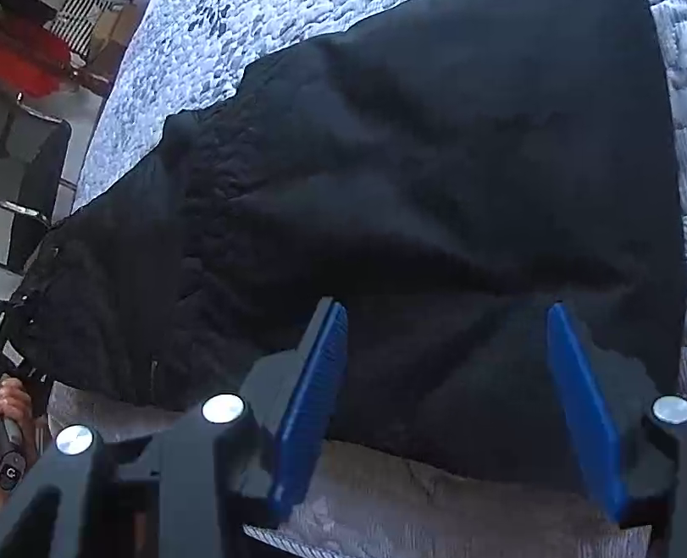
Is point (x=491, y=23) at a shallower depth than the chair at (x=3, y=171)? (Y/N) Y
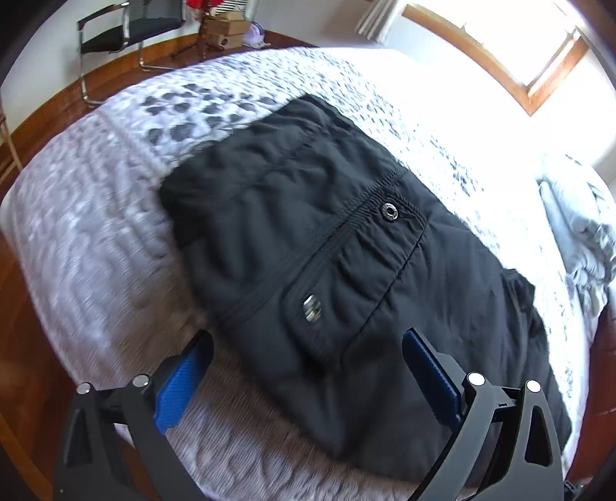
Is point (x=280, y=413) at a shallower depth than point (x=407, y=138)? (Y/N) Y
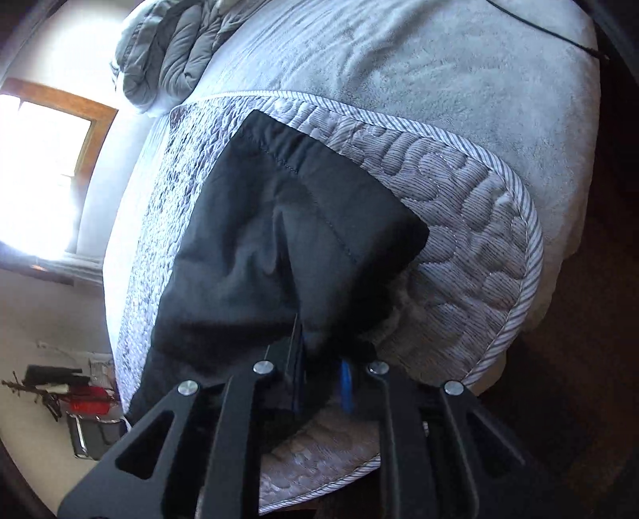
Is point (x=502, y=155) at a shallower depth than point (x=407, y=155)? (Y/N) Y
